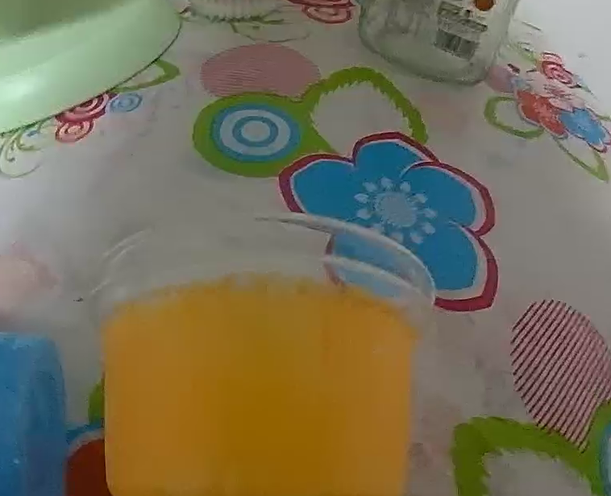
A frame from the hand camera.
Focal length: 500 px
Question: Does this frame include the flowered tablecloth?
Answer: yes

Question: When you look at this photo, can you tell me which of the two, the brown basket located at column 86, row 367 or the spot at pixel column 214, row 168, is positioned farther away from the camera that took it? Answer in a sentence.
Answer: I can't tell, because I don't see any brown basket.

Question: please estimate depth for the spot at pixel column 194, row 43
I need it in centimetres. Tell me briefly.
Answer: Roughly 25.5 centimeters.

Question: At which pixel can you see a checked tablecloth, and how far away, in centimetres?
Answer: I don't see a checked tablecloth.

Question: Locate an orange cup and estimate the distance from the camera (centimetres).
Answer: column 251, row 468, 6.9 centimeters

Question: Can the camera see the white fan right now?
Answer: no

Question: How far off is the spot at pixel column 36, row 434 from whoever took this picture (centimetres)? Tell me briefly.
Answer: About 8.6 centimeters.

